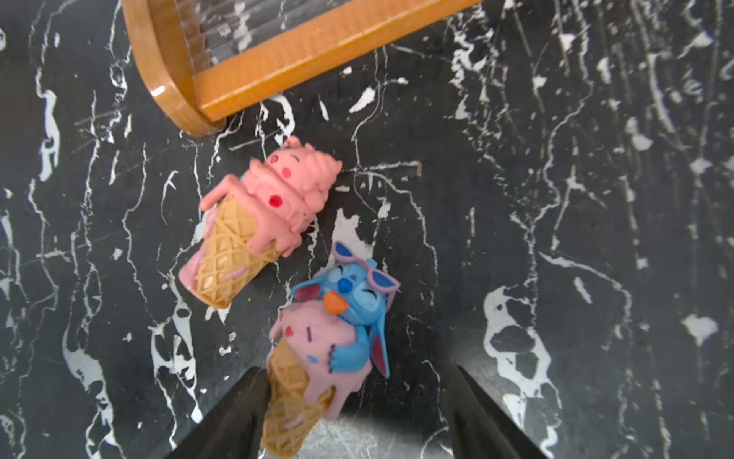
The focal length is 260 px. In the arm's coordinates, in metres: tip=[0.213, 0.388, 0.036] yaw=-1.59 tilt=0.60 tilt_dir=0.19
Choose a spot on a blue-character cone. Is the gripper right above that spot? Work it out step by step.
Blue-character cone: pixel (325, 341)
Going straight down, the gripper lands at: (357, 379)
Offset right in the image ≈ -0.008 m
Offset up in the image ≈ 0.015 m
Image right, in the arm's axes = (cos(yaw), sin(yaw)) = (cos(-1.59), sin(-1.59)) = (-0.019, -1.000)
Image up, in the arm's axes = (-sin(yaw), cos(yaw)) = (1.000, -0.019)
Move = offset right × image right + offset up × image up = -0.008 × (-0.019, -1.000) + 0.015 × (1.000, -0.019) = (0.015, 0.008) m
New position = tip + move = (0.213, 0.388) + (0.015, 0.008) = (0.228, 0.396) m
Length of the move = √(0.015² + 0.008²) = 0.017 m
Lined up (within 0.02 m)? 0.017 < 0.02, so yes
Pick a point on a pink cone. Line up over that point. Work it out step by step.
Pink cone: pixel (263, 223)
Going straight down, the gripper lands at: (357, 379)
Offset right in the image ≈ -0.034 m
Offset up in the image ≈ 0.053 m
Image right, in the arm's axes = (cos(yaw), sin(yaw)) = (cos(-1.59), sin(-1.59)) = (-0.019, -1.000)
Image up, in the arm's axes = (-sin(yaw), cos(yaw)) = (1.000, -0.019)
Move = offset right × image right + offset up × image up = -0.034 × (-0.019, -1.000) + 0.053 × (1.000, -0.019) = (0.054, 0.033) m
New position = tip + move = (0.213, 0.388) + (0.054, 0.033) = (0.267, 0.421) m
Length of the move = √(0.054² + 0.033²) = 0.063 m
Lined up before the move (within 0.02 m)? 0.063 ≥ 0.02, so no
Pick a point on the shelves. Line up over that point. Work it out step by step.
Shelves: pixel (277, 56)
Going straight down, the gripper lands at: (357, 379)
Offset right in the image ≈ -0.035 m
Offset up in the image ≈ 0.124 m
Image right, in the arm's axes = (cos(yaw), sin(yaw)) = (cos(-1.59), sin(-1.59)) = (-0.019, -1.000)
Image up, in the arm's axes = (-sin(yaw), cos(yaw)) = (1.000, -0.019)
Move = offset right × image right + offset up × image up = -0.035 × (-0.019, -1.000) + 0.124 × (1.000, -0.019) = (0.125, 0.033) m
New position = tip + move = (0.213, 0.388) + (0.125, 0.033) = (0.338, 0.421) m
Length of the move = √(0.125² + 0.033²) = 0.129 m
Lined up before the move (within 0.02 m)? 0.129 ≥ 0.02, so no
